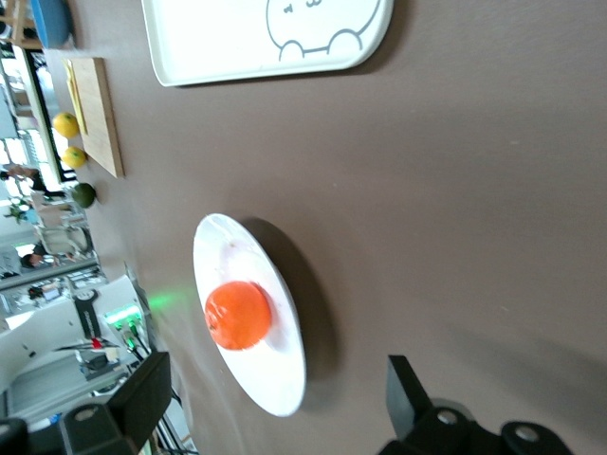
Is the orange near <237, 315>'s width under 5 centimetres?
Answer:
Nope.
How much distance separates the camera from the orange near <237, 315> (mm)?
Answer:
376 millimetres.
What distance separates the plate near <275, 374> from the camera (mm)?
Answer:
403 millimetres.
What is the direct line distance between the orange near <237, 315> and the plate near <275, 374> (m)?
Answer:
0.085 metres.
